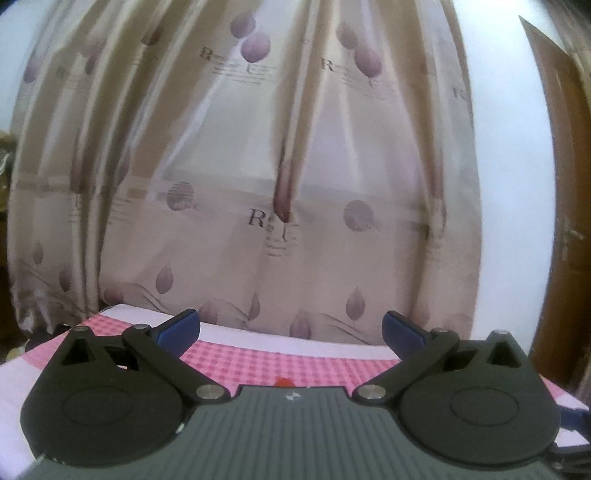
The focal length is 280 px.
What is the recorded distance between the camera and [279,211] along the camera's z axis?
0.64 m

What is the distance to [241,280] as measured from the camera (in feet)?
2.25

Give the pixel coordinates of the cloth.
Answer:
(283, 382)

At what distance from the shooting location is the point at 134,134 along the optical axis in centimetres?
57.7

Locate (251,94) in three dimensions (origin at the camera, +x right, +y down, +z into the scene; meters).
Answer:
(-0.113, -0.398, 0.635)

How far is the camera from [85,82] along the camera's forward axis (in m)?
0.56

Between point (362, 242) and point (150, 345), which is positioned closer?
point (150, 345)

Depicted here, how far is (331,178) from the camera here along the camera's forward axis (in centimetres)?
65.9

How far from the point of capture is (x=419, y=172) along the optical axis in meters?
0.66

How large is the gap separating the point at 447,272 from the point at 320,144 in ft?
1.54

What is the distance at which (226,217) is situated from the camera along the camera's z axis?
67.5 centimetres

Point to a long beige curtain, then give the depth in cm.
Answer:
(258, 184), 66.6 cm

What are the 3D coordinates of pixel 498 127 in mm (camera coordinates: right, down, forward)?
(673, -394, 656)

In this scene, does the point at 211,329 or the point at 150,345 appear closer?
the point at 150,345

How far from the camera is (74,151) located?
1.828ft

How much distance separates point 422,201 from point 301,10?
2.227ft

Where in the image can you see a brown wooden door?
[561, 221]

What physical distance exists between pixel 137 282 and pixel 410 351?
2.488 ft

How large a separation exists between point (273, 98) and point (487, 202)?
68.5 centimetres
